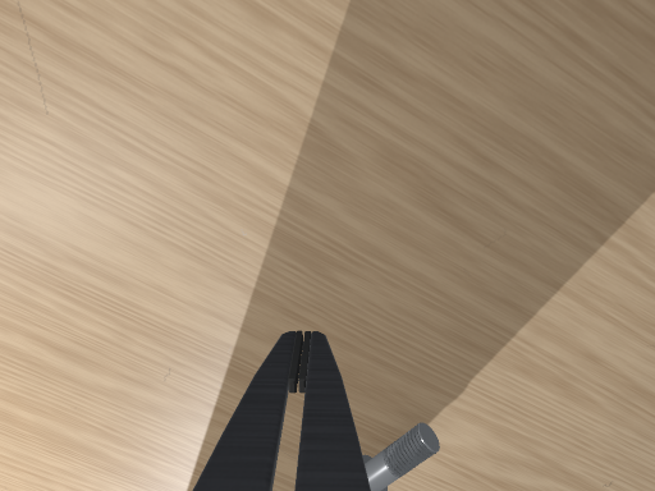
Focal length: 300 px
[request] The bolt located at (401,457) nearer to the lens than point (481,269)? Answer yes or no.
[reply] no
[request] Report the depth value at point (219,30). Roughly is fine. Tell me briefly.
[reply] Estimated at 0.08 m.
[request] Tell me how far into the scene point (417,223) sits, measured from the camera. Roughly is fine. Tell me briefly.
[reply] Looks like 0.10 m.
[request] Point (8,60) — depth? Roughly is fine. Tell me briefly.
[reply] Maybe 0.09 m.
[request] Taking depth into account, what's the distance between point (8,60) and the bolt located at (401,457)? Roughly is fine. Tell me briefly.
[reply] My estimate is 0.19 m.
[request] In three-dimensional space, how far apart are point (417,223) and point (481,269)? Roughly is fine. Tell me briefly.
[reply] About 0.03 m, straight-line.
[request] What's the depth of point (223,381) in this frame? Roughly is fine. Tell me briefly.
[reply] 0.13 m from the camera.
